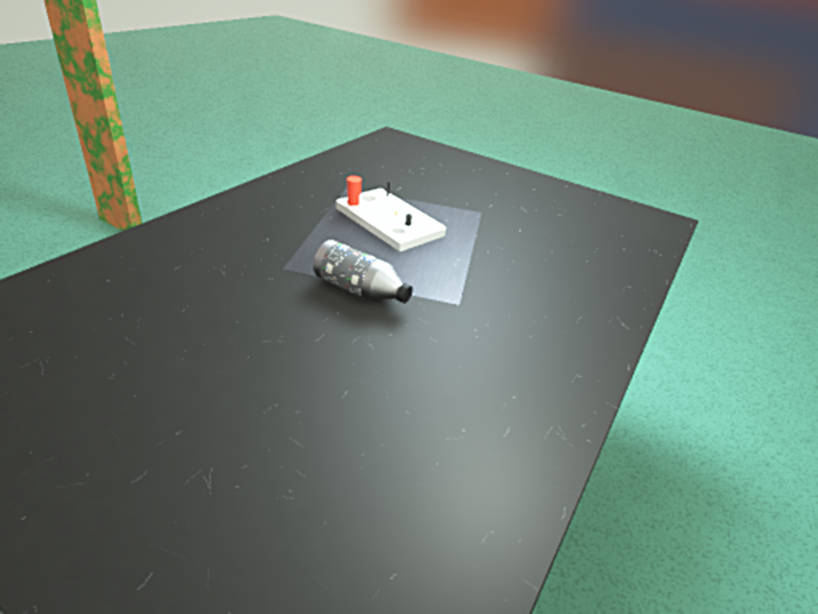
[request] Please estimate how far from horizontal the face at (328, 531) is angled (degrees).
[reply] Roughly 0°.
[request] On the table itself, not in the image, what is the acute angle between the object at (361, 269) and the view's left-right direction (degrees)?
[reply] Roughly 32°.
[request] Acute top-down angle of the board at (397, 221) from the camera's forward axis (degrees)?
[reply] Roughly 45°.
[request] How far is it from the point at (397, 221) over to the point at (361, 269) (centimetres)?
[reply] Roughly 25.9 centimeters.
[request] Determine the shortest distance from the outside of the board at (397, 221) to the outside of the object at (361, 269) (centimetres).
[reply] Roughly 12.1 centimeters.
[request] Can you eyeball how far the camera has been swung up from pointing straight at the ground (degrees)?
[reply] Roughly 54°.
